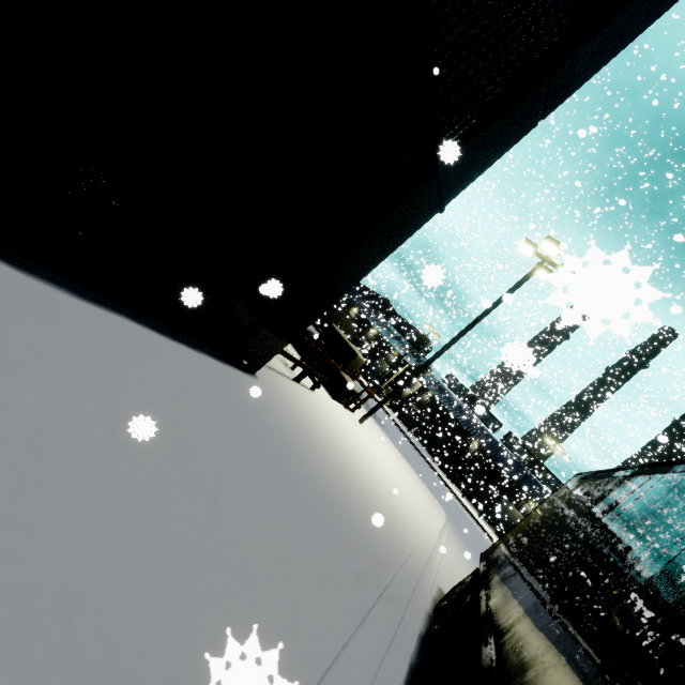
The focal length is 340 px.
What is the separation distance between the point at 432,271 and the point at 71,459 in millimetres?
2683

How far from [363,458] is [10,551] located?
844cm

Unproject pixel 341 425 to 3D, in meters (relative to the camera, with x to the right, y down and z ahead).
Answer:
(-0.02, 2.51, 10.38)

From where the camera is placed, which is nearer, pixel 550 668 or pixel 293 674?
pixel 550 668

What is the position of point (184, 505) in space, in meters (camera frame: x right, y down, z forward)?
(-1.27, 1.32, 2.76)

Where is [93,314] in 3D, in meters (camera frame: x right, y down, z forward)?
(-2.66, -0.30, 3.67)

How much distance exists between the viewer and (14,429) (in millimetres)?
2074

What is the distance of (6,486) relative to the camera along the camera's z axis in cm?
183

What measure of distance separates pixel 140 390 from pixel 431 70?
5067 mm

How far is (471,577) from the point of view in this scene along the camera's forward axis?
636 cm

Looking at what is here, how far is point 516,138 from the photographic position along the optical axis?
6.45 m

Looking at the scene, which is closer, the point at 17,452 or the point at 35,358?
the point at 17,452

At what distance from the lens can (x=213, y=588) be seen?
2422 mm

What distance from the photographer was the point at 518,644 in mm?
2848

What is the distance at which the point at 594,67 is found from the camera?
6.37 metres

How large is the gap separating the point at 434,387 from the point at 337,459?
41.4m

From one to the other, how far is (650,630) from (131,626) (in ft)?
9.26

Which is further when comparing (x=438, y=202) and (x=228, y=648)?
(x=438, y=202)

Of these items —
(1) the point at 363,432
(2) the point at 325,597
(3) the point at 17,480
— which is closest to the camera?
(3) the point at 17,480

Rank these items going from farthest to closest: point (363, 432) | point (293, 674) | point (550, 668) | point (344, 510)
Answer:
point (363, 432), point (344, 510), point (293, 674), point (550, 668)

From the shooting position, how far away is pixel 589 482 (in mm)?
6062

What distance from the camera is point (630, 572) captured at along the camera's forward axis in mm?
2543

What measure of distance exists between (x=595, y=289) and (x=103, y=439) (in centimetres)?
309
